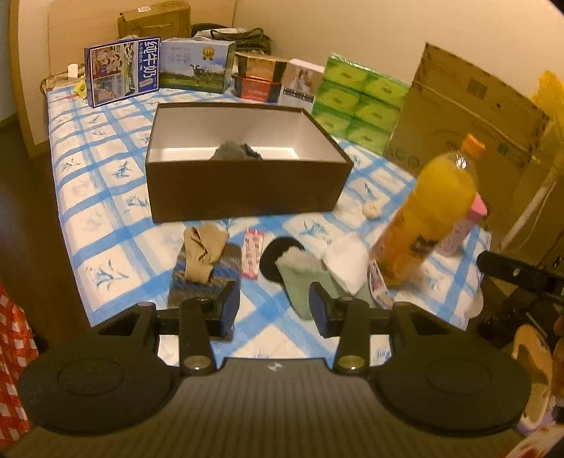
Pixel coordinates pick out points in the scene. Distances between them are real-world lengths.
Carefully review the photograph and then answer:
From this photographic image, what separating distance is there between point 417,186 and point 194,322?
332 millimetres

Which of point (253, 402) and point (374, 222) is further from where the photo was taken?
point (374, 222)

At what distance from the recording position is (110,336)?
0.061 m

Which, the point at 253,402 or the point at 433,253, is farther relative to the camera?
the point at 433,253

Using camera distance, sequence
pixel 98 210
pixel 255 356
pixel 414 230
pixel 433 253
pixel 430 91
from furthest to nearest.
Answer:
pixel 430 91, pixel 433 253, pixel 98 210, pixel 414 230, pixel 255 356

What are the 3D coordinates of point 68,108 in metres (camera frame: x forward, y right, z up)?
(0.666, -0.751, 0.417)

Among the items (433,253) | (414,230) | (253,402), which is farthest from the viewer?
(433,253)

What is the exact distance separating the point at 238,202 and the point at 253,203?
26 mm

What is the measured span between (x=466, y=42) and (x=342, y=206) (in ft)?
3.423

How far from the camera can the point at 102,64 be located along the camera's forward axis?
61.1 cm

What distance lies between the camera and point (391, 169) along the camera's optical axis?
705 millimetres

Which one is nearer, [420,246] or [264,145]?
[420,246]

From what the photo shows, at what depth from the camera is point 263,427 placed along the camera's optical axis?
0.038 m

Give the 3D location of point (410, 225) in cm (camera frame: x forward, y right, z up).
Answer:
(33.0, 18.7, -0.3)

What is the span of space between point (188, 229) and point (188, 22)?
1.505 metres

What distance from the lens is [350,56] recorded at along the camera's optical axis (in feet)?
3.809

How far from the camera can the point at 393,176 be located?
2.242 ft

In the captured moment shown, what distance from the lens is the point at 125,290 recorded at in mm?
308

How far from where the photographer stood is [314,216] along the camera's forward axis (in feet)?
1.615

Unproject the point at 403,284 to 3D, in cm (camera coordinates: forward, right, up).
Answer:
(41.7, 22.7, -10.8)

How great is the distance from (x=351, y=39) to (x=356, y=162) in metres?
0.918

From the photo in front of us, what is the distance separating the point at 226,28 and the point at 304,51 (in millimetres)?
526

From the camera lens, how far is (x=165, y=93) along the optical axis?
32.80 inches
